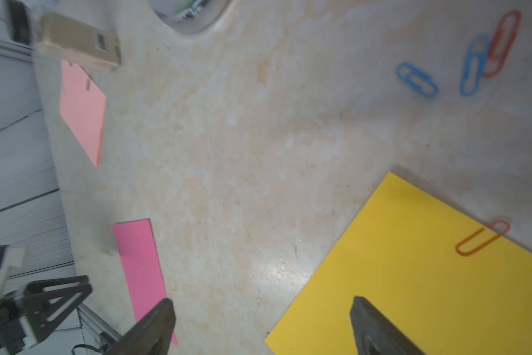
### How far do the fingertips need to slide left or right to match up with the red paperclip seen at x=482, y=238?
0.128 m right

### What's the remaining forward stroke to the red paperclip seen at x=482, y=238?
0.031 m

